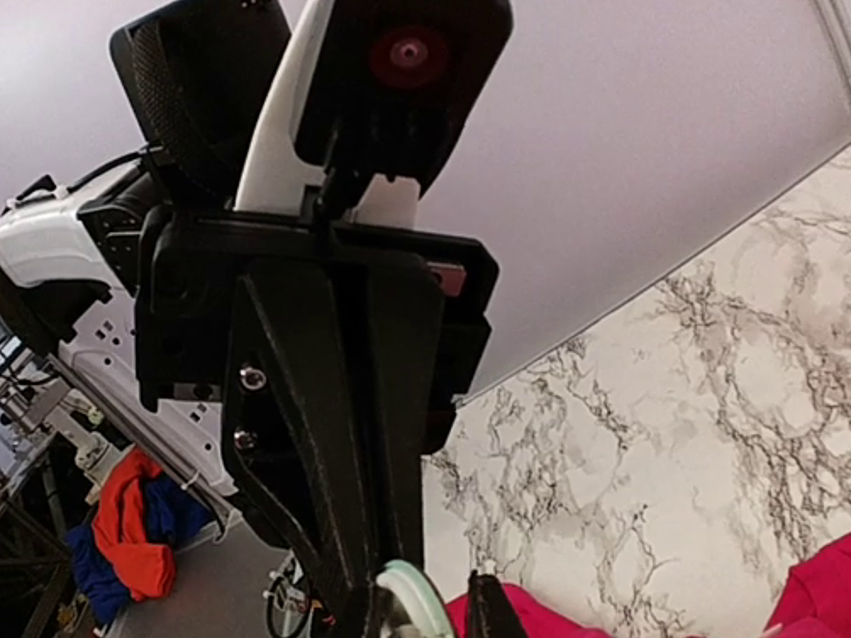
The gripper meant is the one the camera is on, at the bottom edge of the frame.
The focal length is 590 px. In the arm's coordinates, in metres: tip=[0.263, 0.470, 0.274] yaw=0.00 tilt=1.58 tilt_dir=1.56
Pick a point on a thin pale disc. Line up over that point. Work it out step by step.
Thin pale disc: at (421, 637)
Where the gripper would land: (416, 607)
Error right in the picture ≈ 0.004 m
Error up in the picture ≈ -0.010 m
Picture right, in the arm's axes = (cos(yaw), sin(yaw)) = (cos(0.00), sin(0.00)) = (1.000, 0.000)
Picture up, in the arm's axes = (-sin(yaw), cos(yaw)) = (0.000, 1.000)
Move = error right · picture right + error up · picture up = 0.004 · (1.000, 0.000) + (-0.010) · (0.000, 1.000) = (0.004, -0.010) m
New position = tip + move = (0.263, 0.470) + (0.004, -0.010) = (0.267, 0.460) m
Length of the move = √(0.004² + (-0.010)²) = 0.011 m
Lined up before moving (within 0.02 m)? 0.011 < 0.02, so yes
